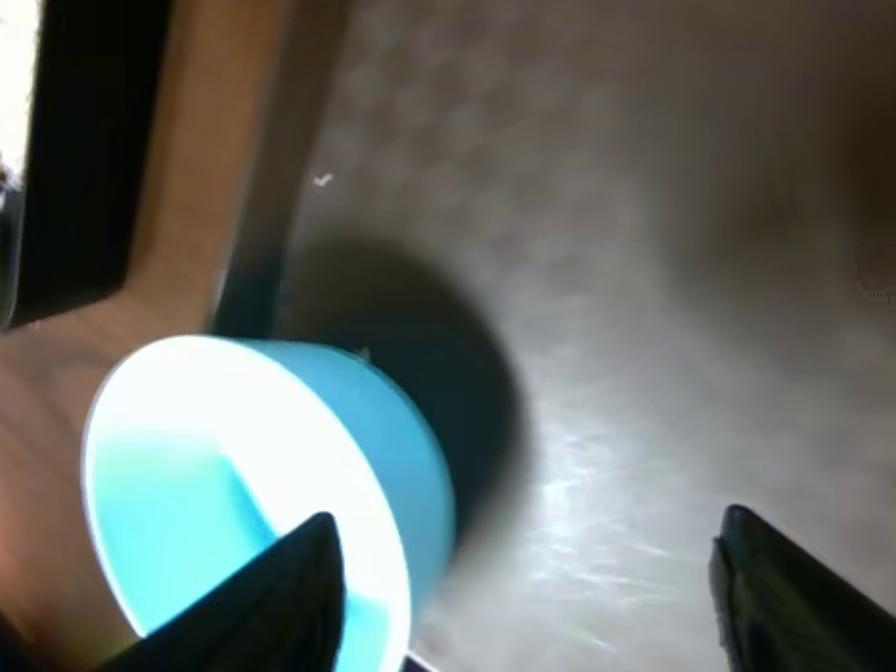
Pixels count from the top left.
(1) Robot self-check: advance 40 mm in gripper direction; still short of the light blue bowl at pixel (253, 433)?
[A] No [B] Yes
Solution: B
(2) Whether the light blue bowl is to the gripper's right.
[A] No [B] Yes
Solution: A
